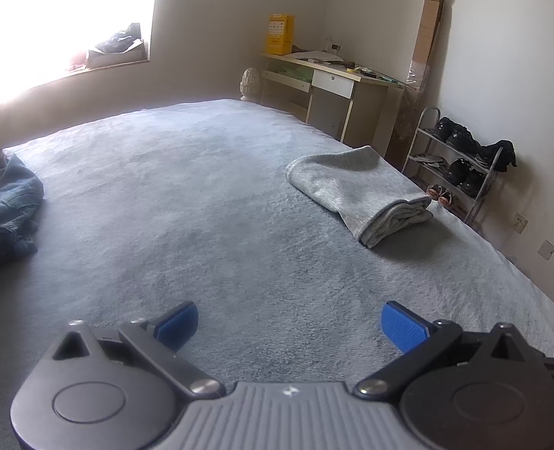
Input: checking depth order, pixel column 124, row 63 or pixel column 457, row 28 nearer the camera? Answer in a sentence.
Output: Pixel column 457, row 28 is closest.
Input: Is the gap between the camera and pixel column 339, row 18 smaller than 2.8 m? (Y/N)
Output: Y
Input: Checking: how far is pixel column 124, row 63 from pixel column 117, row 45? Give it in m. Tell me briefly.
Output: About 0.24 m, straight-line.
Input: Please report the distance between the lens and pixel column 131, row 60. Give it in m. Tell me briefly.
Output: Around 1.42 m.
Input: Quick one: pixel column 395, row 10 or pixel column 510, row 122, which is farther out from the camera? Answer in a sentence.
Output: Pixel column 395, row 10, it's more distant.
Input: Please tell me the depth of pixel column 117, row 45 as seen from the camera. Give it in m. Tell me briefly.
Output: 1.39 m.
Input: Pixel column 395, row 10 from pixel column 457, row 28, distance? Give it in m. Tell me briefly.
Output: ~0.44 m
